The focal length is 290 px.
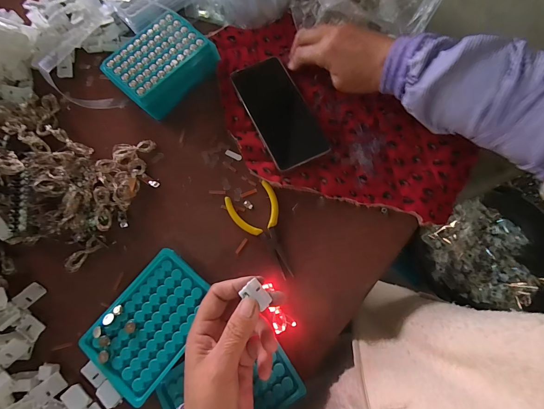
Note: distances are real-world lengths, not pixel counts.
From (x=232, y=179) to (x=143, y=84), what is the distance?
0.562 ft

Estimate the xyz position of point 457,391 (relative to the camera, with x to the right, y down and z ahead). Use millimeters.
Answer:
(139, 140, 219)

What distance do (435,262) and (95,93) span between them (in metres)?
0.91

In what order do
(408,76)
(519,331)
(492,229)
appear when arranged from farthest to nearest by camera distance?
(492,229)
(408,76)
(519,331)

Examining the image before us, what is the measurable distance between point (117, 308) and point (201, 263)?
9.9 cm

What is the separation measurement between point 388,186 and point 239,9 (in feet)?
1.10

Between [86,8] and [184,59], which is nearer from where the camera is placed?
[184,59]

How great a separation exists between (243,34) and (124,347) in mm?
450

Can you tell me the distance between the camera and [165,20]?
1.357ft

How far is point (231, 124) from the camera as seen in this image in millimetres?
395

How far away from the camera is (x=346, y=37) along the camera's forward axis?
338 mm

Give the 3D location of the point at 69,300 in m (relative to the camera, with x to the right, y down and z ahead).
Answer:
(-0.242, 0.115, 0.343)

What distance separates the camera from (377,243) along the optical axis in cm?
35.3

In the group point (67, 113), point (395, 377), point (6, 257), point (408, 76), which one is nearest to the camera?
point (395, 377)

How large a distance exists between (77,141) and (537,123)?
51.9 centimetres

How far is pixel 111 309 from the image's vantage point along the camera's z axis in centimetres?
31.2

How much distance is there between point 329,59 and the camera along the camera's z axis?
34.7 cm

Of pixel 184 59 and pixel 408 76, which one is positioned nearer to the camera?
pixel 408 76

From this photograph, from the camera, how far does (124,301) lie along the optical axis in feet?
1.05

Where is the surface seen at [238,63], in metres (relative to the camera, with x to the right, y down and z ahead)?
(-0.050, -0.208, 0.430)

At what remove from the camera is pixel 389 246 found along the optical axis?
13.86 inches

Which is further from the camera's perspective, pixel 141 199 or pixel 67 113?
pixel 67 113

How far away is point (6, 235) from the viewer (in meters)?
0.32
